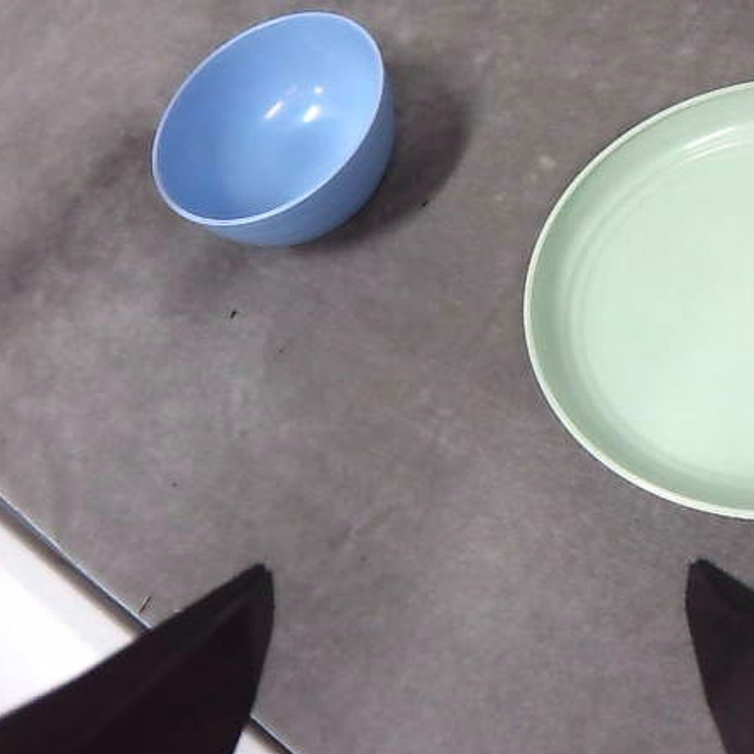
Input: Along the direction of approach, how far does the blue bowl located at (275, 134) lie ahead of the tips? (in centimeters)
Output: 37.9 centimeters
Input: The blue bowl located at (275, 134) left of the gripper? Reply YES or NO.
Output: YES
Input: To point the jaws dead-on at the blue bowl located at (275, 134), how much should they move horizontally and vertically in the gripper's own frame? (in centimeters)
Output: left 12.1 centimeters, up 5.7 centimeters
